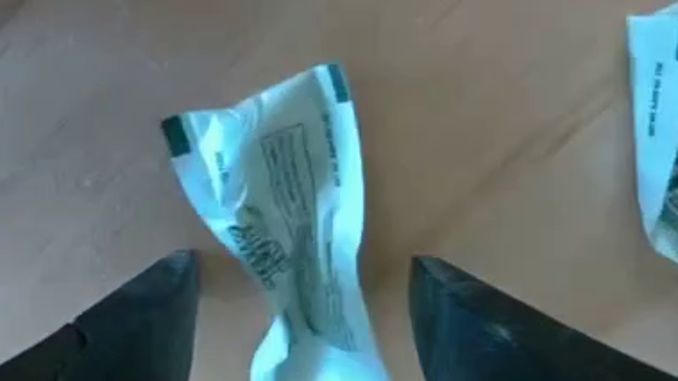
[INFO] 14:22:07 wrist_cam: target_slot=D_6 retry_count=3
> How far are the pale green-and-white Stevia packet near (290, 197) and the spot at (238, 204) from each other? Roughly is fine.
9 millimetres.
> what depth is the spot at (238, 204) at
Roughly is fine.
93 millimetres.
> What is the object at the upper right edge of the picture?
A small printed packet
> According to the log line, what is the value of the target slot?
The target slot is D_6.
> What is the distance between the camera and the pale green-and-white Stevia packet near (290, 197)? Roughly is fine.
98 millimetres.
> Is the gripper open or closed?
Open
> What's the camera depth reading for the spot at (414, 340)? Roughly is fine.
119 millimetres.
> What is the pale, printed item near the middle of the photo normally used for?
Holding a small single serving
